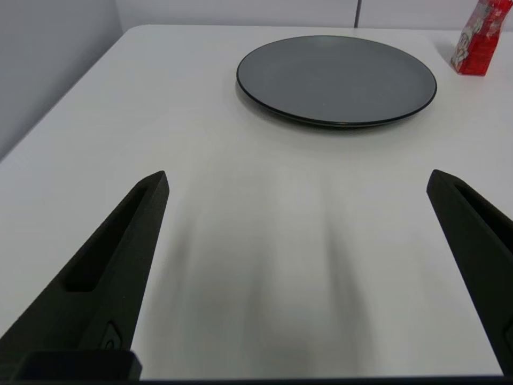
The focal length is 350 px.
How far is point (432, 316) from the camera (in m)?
0.202
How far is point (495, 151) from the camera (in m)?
0.324
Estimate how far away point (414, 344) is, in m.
0.190
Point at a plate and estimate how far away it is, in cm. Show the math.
Location: (336, 79)
Edges: (236, 71), (436, 91)
Apparent span = sqrt((436 - 236)**2 + (91 - 71)**2) = 201 px
True span ~ 22.4 cm
Depth = focal length * true span / apparent span = 350 * 22.4 / 201 = 39.0 cm
